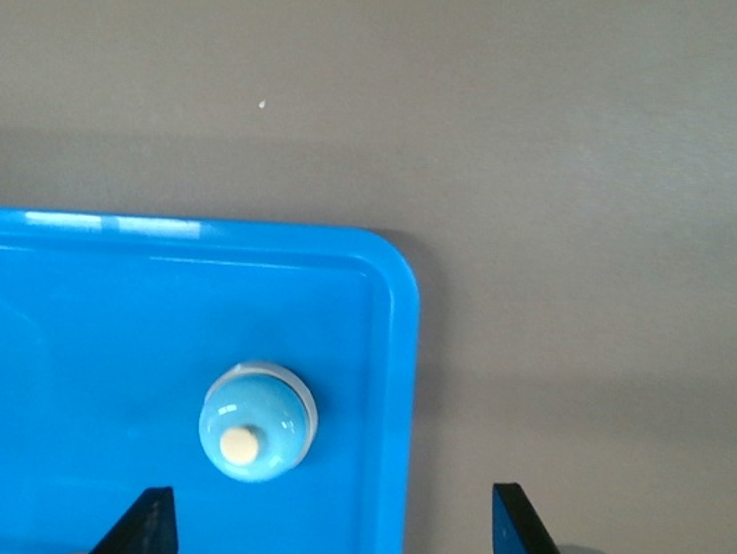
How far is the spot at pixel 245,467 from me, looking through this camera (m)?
0.276 m.

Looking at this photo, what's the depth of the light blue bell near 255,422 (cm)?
27.3 cm.

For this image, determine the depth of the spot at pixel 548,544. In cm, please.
11.4 cm.

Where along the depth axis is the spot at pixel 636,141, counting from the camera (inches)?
10.7 in.

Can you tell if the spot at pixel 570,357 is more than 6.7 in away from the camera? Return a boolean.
True

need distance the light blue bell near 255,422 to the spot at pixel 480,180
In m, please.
0.171 m.

